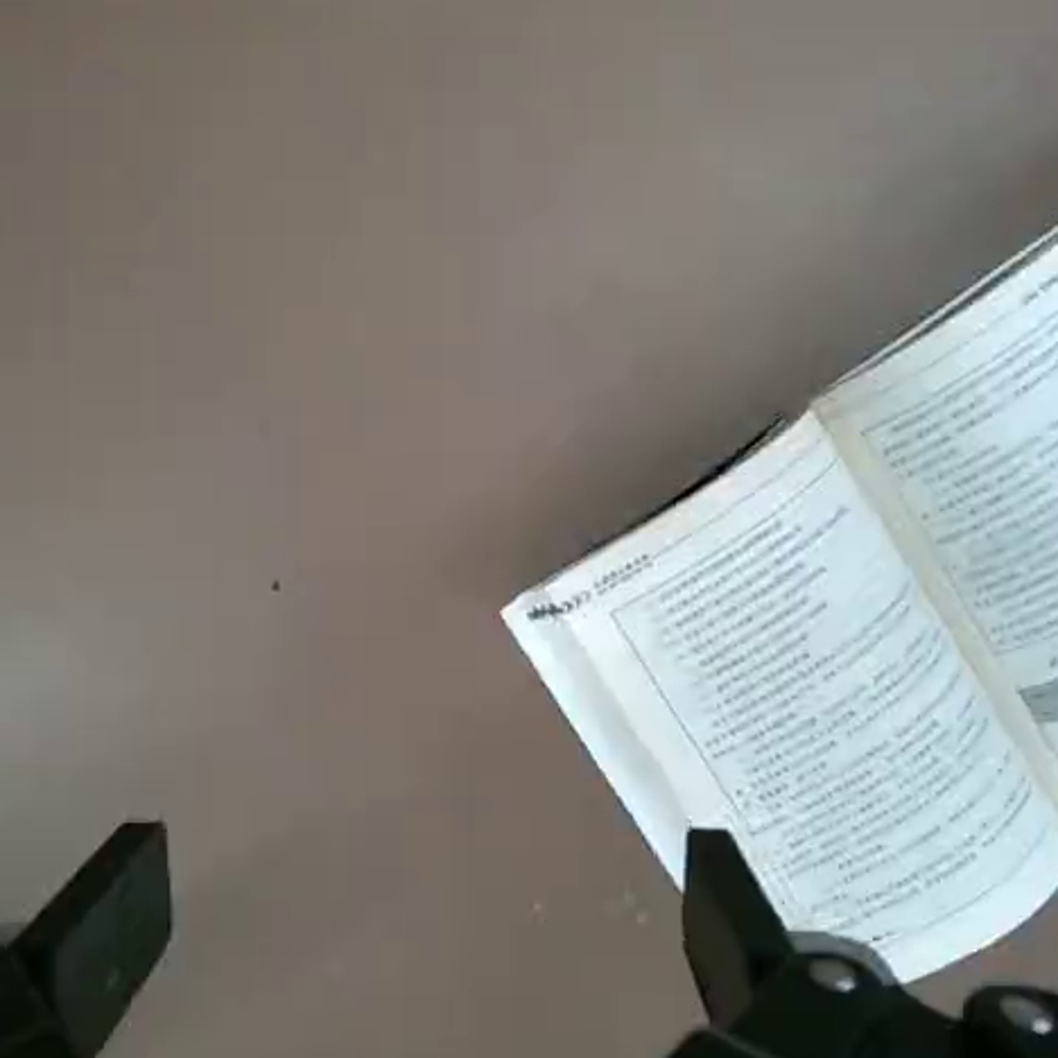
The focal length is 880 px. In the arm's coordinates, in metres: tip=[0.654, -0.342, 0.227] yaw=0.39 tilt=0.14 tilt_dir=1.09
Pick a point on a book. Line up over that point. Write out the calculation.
Book: at (894, 654)
Spot straight below the gripper: (414, 650)
Gap right in the image ≈ 0.201 m
Gap up in the image ≈ -0.001 m
Image right, in the arm's axes = (cos(yaw), sin(yaw)) = (cos(0.39), sin(0.39)) = (0.925, 0.380)
Image up, in the arm's axes = (-sin(yaw), cos(yaw)) = (-0.380, 0.925)
Move = gap right · image right + gap up · image up = 0.201 · (0.925, 0.380) + (-0.001) · (-0.380, 0.925) = (0.186, 0.075) m
Goal = tip + move = (0.654, -0.342) + (0.186, 0.075) = (0.840, -0.267) m
Distance to move = √(0.186² + 0.075²) = 0.201 m
Already lined up (within 0.02 m)? 0.201 ≥ 0.02, so no
